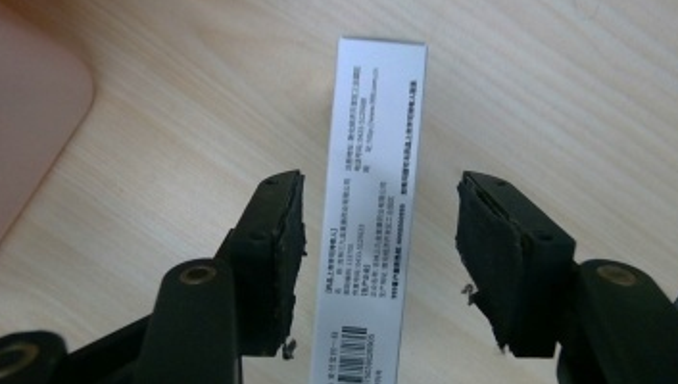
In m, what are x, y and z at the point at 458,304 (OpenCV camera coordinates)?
(0.066, 0.062, 0.233)

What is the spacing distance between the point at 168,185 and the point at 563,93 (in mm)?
221

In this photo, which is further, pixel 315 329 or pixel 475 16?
pixel 475 16

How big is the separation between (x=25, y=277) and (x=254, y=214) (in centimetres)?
21.4

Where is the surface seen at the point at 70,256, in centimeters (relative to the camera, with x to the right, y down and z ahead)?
(-14.5, 3.5, 22.6)

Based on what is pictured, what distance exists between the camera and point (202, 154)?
8.79 inches

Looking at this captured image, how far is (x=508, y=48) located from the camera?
22.1cm

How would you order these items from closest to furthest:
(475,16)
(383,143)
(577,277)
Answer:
(577,277), (383,143), (475,16)

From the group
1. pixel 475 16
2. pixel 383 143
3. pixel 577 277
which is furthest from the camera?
pixel 475 16

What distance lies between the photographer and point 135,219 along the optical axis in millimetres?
225

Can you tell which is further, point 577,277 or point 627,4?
point 627,4

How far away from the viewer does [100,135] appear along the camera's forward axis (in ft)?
0.72

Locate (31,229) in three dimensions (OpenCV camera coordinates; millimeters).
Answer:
(-164, 20, 224)

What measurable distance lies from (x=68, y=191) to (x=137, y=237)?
44 millimetres

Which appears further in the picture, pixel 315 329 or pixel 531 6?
pixel 531 6

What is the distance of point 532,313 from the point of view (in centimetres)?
7.5

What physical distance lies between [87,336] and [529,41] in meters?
0.29

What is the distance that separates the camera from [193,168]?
0.734 ft

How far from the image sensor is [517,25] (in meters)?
0.22

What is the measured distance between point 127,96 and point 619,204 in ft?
0.90

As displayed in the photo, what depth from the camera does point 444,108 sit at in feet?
0.73

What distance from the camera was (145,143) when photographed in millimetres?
222

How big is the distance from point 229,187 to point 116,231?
0.07 metres
